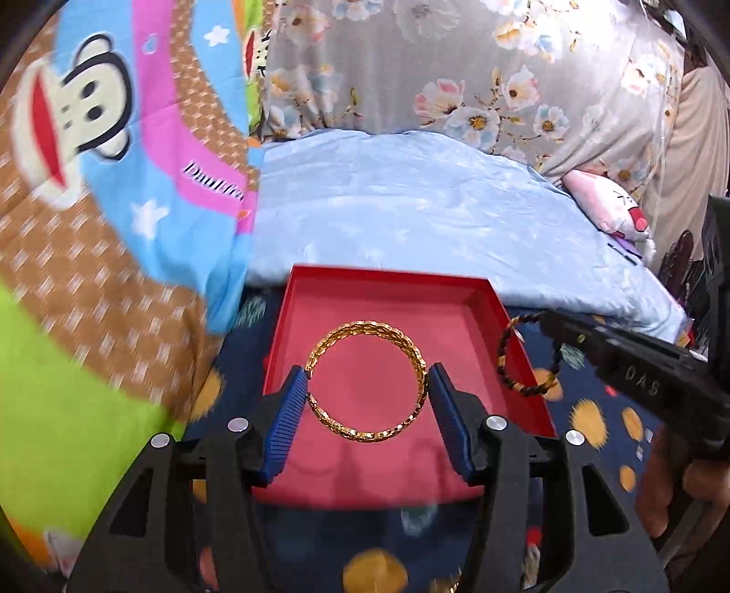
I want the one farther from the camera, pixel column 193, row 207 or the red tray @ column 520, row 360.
Pixel column 193, row 207.
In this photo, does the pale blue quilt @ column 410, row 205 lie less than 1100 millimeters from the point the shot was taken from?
Yes.
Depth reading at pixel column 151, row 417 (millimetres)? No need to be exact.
160 millimeters.
